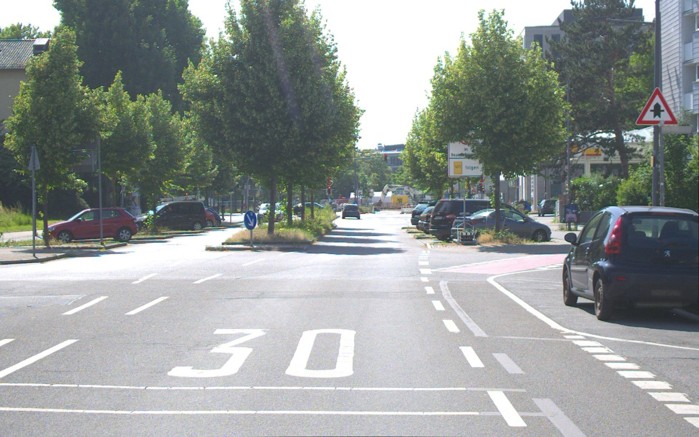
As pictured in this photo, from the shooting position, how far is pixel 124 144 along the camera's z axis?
54705 millimetres

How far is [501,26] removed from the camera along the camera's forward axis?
1701 inches

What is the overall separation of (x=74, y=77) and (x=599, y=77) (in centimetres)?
3978

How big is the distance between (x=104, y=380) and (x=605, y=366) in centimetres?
457

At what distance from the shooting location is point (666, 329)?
1510 centimetres

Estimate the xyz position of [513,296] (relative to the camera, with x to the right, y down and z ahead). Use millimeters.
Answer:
(2648, 1302, 19887)

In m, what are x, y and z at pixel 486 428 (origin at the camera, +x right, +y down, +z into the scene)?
(0.94, 1.45, 8.49)

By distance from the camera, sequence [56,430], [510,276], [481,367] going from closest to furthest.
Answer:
[56,430] → [481,367] → [510,276]

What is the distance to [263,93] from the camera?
42.4 meters

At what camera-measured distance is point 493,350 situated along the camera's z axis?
1269cm

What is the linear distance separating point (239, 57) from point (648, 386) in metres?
34.3

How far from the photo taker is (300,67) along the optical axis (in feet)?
140

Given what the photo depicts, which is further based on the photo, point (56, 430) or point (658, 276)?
point (658, 276)

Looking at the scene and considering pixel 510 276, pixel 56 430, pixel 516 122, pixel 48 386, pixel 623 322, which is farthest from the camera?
pixel 516 122

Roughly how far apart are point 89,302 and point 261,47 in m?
25.7

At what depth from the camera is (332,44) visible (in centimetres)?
4416

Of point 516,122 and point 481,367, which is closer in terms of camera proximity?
point 481,367

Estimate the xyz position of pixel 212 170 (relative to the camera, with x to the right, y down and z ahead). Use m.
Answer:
(-8.37, -2.70, 77.29)

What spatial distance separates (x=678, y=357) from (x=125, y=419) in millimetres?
5965

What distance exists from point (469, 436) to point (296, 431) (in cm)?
114

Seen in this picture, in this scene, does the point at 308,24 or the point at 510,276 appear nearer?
the point at 510,276

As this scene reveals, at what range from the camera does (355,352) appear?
1255 cm

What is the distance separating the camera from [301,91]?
139ft
